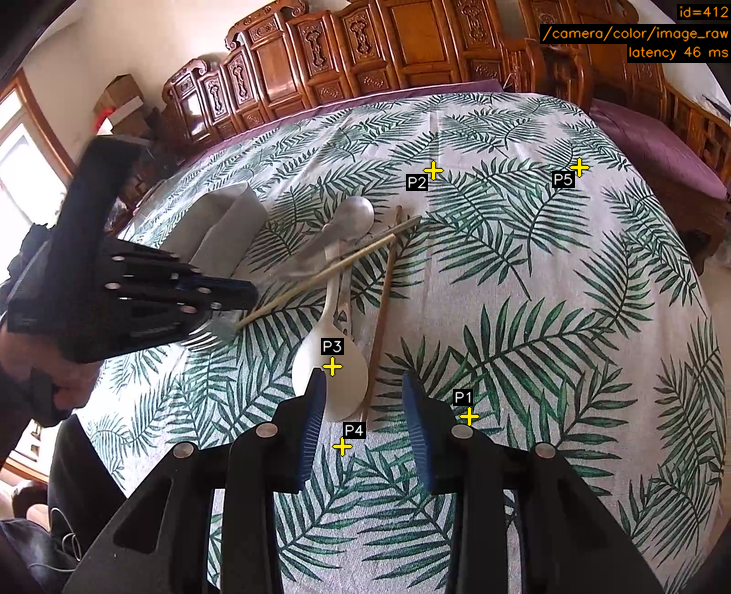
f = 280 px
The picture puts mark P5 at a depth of 0.24 m.
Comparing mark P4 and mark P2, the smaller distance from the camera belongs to mark P4.
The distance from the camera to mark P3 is 0.17 m.
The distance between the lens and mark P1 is 0.15 m.
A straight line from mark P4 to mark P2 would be 0.29 m long.
